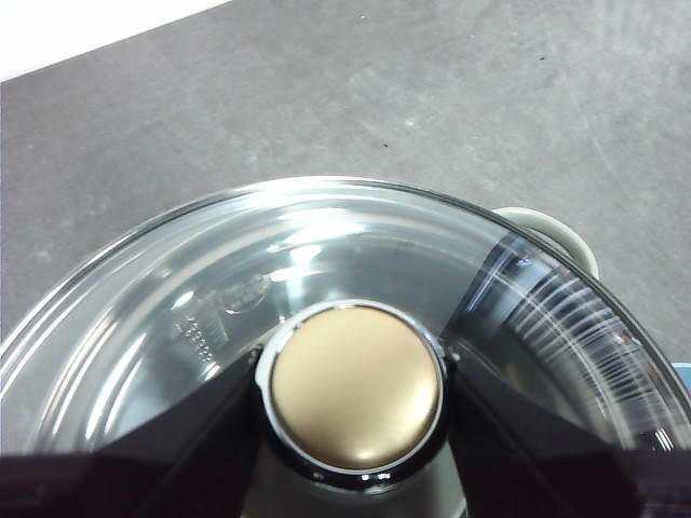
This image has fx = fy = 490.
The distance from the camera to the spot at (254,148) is 450 mm.
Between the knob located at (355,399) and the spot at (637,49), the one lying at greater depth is the spot at (637,49).
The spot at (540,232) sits 267 mm from the camera.
